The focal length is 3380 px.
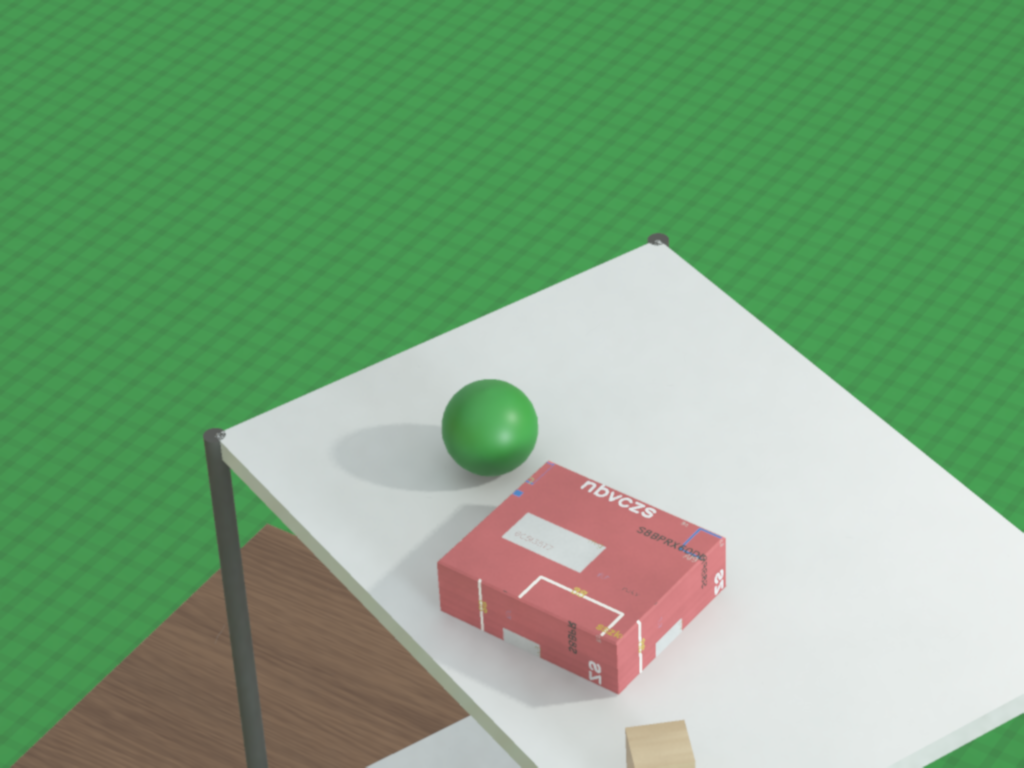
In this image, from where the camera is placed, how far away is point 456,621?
4.326 ft

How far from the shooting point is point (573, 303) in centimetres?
147.5

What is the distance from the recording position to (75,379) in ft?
11.27

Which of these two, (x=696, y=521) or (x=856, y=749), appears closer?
(x=856, y=749)

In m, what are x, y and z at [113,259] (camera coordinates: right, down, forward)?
(-0.424, -0.132, 3.594)

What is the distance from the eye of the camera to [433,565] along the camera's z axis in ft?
4.41

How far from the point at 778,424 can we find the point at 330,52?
2.54 meters

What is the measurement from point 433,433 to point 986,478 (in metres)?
1.91

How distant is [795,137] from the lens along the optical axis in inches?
146.21

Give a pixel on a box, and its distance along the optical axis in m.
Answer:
[582, 576], 1.295 m

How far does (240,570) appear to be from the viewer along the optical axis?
57.45 inches

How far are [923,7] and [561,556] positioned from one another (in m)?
2.69

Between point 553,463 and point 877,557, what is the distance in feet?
0.44

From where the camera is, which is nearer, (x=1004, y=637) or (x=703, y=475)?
(x=1004, y=637)

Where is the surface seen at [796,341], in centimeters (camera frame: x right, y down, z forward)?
(28.9, -4.3, 343.0)

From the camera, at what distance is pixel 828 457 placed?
4.547 feet

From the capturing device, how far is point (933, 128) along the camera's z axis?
3.71 metres

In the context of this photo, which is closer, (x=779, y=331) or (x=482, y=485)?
(x=482, y=485)
